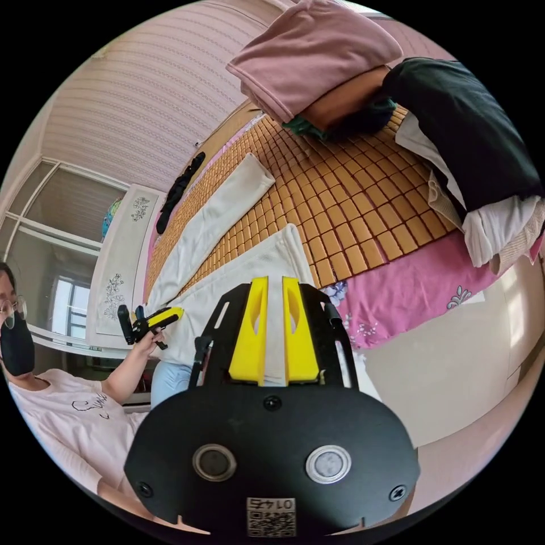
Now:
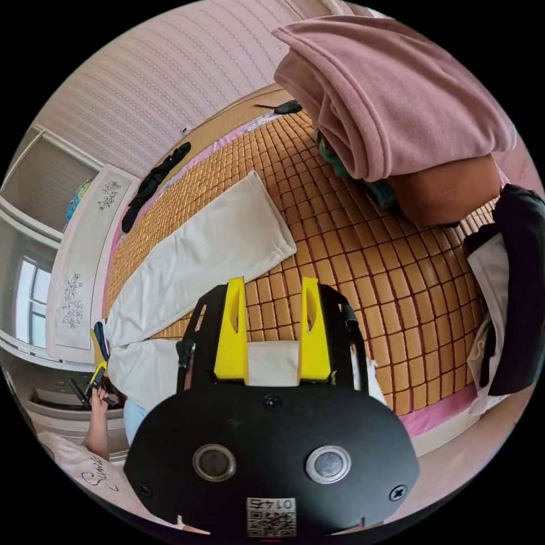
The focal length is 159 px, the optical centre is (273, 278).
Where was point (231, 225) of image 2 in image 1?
[238, 186]
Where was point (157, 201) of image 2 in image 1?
[185, 200]
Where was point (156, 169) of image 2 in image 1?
[179, 178]
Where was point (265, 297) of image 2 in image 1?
[260, 214]
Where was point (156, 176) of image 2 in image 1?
[181, 183]
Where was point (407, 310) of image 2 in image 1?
[351, 185]
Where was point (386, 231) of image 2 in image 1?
[330, 152]
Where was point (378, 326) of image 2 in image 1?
[331, 201]
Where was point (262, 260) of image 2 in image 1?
[256, 194]
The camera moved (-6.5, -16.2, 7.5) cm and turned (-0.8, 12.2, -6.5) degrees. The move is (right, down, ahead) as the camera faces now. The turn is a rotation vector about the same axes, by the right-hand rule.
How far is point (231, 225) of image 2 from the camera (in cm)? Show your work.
In image 1: (238, 186)
Lens distortion: too large to triangulate
Estimated depth: about 26.9 cm
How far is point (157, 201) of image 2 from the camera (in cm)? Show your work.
In image 1: (185, 200)
Lens distortion: too large to triangulate
Estimated depth: about 55.9 cm
